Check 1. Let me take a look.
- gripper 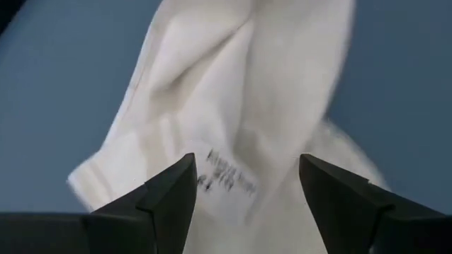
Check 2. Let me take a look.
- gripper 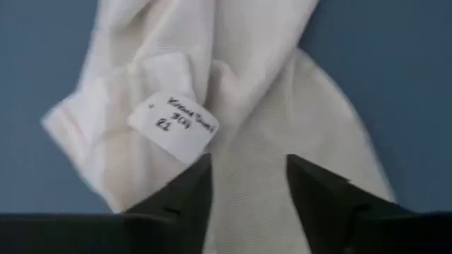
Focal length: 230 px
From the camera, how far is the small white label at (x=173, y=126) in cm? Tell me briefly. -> I'd say 13.9 centimeters.
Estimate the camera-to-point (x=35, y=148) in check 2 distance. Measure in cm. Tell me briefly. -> Depth: 21.1 centimeters.
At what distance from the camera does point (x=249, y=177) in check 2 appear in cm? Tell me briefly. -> That's 17.8 centimeters.
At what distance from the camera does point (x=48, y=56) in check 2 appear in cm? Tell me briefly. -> Depth: 21.8 centimeters.
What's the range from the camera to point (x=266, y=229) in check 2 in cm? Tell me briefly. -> Roughly 17.2 centimeters from the viewpoint.
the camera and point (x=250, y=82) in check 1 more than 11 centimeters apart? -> Yep.
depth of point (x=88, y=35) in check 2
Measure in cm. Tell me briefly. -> Point (x=88, y=35) in check 2 sits about 21.3 centimeters away.
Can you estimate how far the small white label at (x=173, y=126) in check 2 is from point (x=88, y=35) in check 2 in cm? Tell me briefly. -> My estimate is 14.8 centimeters.
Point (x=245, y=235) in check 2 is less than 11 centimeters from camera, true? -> Nope.
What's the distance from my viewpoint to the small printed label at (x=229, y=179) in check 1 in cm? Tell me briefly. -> That's 13.6 centimeters.
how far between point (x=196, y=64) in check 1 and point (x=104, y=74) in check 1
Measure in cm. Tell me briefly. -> 9.7 centimeters
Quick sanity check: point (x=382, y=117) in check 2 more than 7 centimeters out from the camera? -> Yep.
